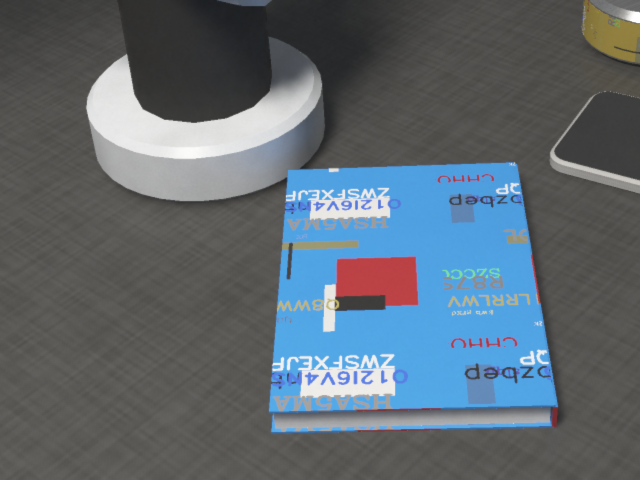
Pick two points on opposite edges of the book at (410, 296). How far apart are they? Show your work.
Actual size ≈ 11.8 cm
Edge pixels: (278, 300), (538, 294)
Size in the image = √((538 - 278)² + (300 - 294)²) = 260 px
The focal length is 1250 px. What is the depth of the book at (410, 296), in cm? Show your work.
Distance = focal length × actual size / size in the image = 1250 × 11.8 / 260 = 56.7 cm
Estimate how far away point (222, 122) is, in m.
0.65
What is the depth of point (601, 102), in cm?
69.5
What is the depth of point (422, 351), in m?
0.54
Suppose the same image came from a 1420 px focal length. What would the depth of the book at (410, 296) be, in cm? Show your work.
Distance = focal length × actual size / size in the image = 1420 × 11.8 / 260 = 64.4 cm
